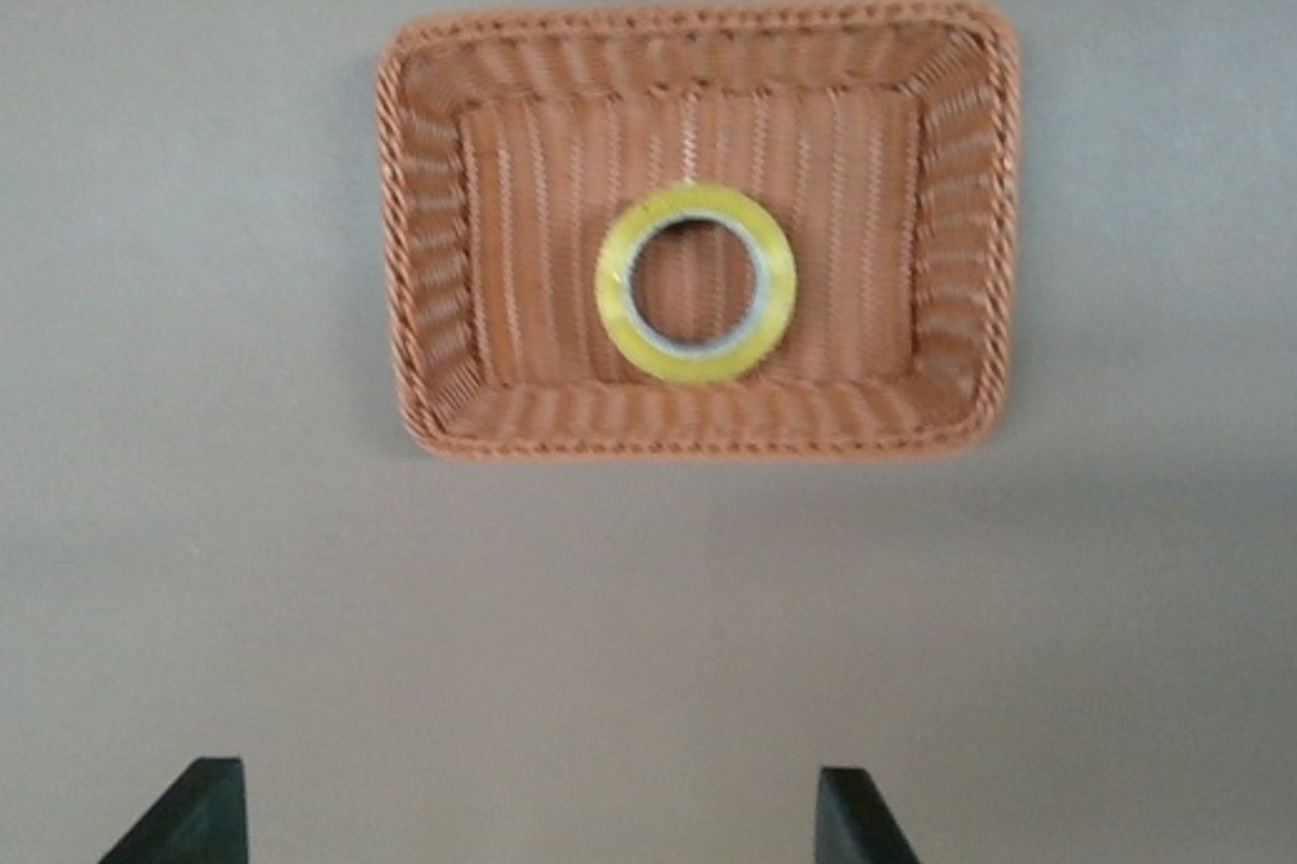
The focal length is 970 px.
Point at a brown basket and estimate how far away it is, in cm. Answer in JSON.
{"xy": [862, 118], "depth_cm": 56.9}
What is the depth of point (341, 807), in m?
0.687
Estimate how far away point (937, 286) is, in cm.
56.7
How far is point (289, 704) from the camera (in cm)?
67.4
